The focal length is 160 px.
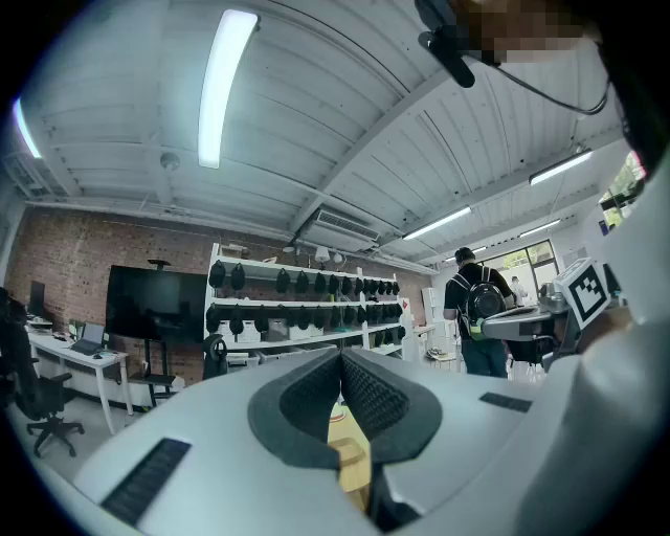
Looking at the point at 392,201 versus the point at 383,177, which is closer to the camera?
the point at 383,177

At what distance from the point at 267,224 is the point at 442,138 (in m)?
2.872

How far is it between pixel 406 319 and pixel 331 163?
3.031m

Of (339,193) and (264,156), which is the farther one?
(339,193)

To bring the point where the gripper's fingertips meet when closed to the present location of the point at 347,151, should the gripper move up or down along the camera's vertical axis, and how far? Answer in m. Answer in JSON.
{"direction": "up", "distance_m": 1.342}

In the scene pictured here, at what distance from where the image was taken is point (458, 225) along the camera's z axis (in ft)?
9.811

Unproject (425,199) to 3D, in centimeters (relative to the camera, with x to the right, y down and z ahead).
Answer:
(142.3, -114.6, 226.4)

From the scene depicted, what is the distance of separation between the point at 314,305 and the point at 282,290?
0.434m

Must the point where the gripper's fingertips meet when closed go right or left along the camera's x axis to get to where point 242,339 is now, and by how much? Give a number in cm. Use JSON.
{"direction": "left", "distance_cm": 94.1}

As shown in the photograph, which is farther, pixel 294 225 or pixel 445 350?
pixel 445 350

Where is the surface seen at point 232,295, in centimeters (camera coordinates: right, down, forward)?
(-141.9, 35.1, 191.0)

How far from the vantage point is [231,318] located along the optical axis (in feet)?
4.271

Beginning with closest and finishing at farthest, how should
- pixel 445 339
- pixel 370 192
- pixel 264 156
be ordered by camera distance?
pixel 264 156, pixel 370 192, pixel 445 339

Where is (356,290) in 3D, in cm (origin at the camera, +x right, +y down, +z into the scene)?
(28.1, 31.1, 236.2)

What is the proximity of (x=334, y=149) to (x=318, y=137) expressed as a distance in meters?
0.214

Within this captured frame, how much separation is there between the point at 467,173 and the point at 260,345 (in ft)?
10.970

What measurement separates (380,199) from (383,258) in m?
1.667

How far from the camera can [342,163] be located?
154.5 cm

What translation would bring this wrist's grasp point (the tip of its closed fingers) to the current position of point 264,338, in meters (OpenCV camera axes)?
(-0.773, 0.665, 1.383)

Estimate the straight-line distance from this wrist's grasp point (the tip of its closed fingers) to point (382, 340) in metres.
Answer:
2.681

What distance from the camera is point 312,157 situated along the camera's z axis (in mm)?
1531

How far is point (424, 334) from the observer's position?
345.6 cm

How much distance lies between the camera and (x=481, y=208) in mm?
2356

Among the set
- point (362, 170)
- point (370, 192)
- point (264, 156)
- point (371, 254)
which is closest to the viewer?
point (264, 156)

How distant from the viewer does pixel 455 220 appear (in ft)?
9.189

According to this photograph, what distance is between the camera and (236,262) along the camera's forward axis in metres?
1.481

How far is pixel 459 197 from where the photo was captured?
2144 millimetres
